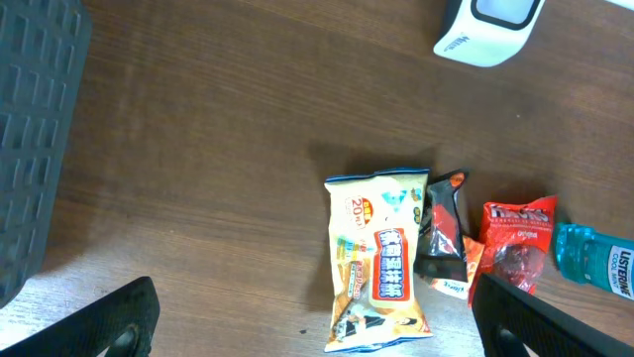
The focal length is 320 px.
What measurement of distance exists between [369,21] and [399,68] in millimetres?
69

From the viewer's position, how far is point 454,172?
0.404 metres

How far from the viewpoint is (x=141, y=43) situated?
0.360m

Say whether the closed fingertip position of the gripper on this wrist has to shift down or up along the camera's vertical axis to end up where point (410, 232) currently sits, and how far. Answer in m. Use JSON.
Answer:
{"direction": "down", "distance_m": 0.028}

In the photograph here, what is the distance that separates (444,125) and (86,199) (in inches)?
17.36

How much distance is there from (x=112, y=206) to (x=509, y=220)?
480 millimetres

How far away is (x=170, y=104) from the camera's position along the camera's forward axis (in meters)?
0.369

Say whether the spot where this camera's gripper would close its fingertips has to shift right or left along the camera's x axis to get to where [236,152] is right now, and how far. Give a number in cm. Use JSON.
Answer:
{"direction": "left", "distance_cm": 9.7}

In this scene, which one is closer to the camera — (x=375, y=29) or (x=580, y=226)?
(x=375, y=29)

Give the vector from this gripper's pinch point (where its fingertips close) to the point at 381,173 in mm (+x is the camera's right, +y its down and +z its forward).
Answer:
(76, -42, 288)

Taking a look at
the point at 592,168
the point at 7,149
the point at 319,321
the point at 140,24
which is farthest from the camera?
the point at 592,168

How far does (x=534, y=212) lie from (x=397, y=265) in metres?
0.199

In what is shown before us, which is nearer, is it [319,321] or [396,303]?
[396,303]

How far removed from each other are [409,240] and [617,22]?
0.422 metres

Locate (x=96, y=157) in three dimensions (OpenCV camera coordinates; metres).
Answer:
(-0.252, -0.026, 0.362)

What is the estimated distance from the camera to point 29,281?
0.364m

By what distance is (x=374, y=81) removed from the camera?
0.399 meters

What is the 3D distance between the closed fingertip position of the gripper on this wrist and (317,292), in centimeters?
33.3

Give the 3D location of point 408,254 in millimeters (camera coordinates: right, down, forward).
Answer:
(104, 86, 370)

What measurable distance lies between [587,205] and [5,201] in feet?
2.230

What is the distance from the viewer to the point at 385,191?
38.0 centimetres

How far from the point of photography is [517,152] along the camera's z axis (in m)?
0.432

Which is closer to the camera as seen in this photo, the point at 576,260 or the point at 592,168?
the point at 576,260

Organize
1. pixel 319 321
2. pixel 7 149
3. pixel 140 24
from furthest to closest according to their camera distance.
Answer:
pixel 319 321
pixel 140 24
pixel 7 149

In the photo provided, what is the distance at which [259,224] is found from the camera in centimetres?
39.3

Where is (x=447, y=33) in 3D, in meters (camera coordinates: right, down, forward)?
(0.147, -0.167, 0.364)

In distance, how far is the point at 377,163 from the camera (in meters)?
0.407
